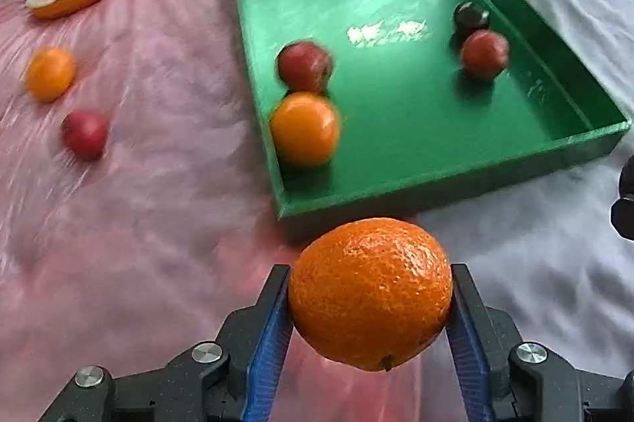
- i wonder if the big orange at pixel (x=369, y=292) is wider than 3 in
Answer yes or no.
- No.
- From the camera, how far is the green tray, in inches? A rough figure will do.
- Roughly 9 in.
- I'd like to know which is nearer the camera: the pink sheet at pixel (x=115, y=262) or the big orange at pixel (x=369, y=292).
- The big orange.
